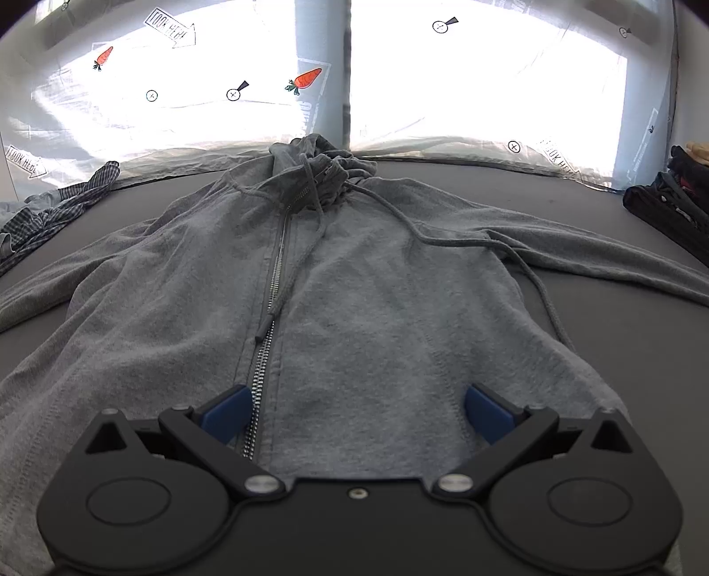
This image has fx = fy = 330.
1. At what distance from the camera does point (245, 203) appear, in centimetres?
Somewhere near 29.9 centimetres.
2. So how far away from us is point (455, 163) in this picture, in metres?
The depth is 0.588 metres.
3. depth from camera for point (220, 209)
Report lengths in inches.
The depth is 10.9 inches.
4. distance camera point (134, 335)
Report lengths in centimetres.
Roughly 15.4 centimetres from the viewpoint.
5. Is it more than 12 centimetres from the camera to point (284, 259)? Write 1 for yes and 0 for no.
1
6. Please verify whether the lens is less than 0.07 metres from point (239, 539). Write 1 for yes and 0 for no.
1
